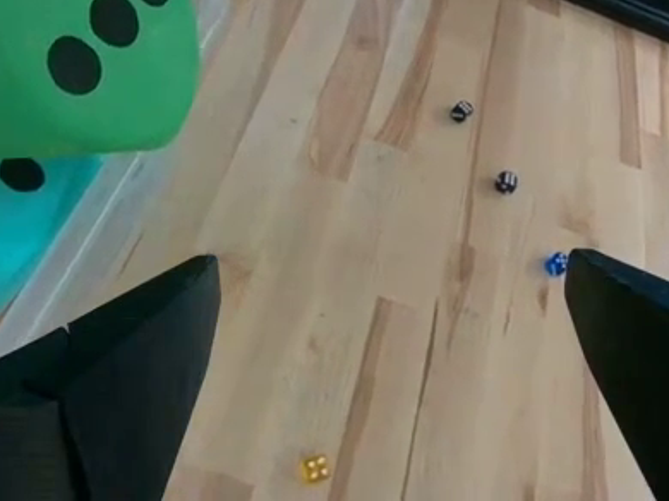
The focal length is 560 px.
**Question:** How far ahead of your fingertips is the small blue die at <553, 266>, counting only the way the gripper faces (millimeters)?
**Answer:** 297 mm

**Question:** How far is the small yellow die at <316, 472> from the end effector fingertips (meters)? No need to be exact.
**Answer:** 0.27 m

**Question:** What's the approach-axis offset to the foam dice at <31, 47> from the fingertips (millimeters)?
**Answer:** 55 mm

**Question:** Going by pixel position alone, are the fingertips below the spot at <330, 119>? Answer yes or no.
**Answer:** Yes

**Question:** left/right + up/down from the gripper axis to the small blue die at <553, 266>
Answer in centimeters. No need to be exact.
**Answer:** Right 15 cm and down 16 cm

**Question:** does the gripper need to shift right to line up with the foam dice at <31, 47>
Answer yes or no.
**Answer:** No

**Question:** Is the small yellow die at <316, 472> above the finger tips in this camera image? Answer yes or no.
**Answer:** No

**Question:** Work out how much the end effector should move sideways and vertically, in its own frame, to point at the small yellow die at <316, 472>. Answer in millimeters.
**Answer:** Left 33 mm and down 217 mm

